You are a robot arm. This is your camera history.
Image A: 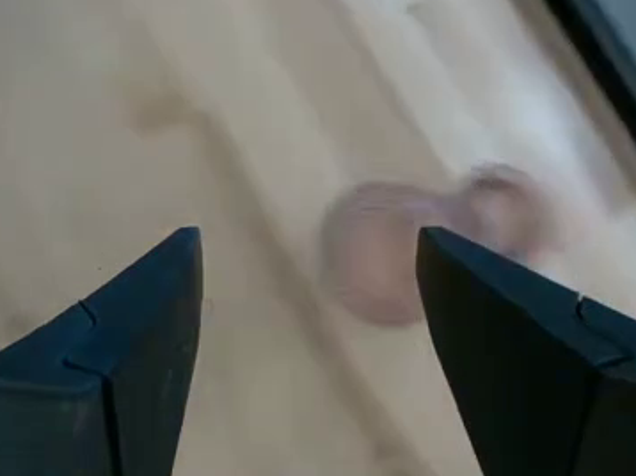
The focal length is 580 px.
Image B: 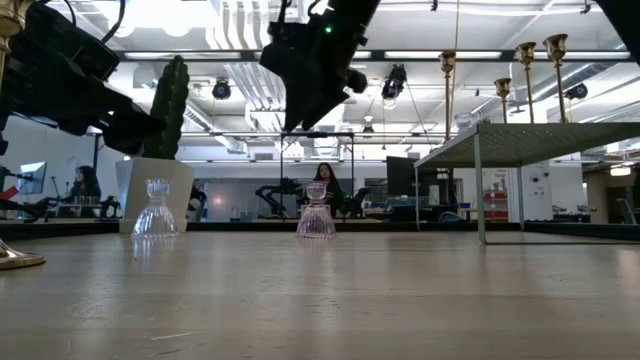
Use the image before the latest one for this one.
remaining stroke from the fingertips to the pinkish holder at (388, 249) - 15.4 centimetres
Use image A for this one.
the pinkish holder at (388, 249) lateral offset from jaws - 4.7 centimetres to the right
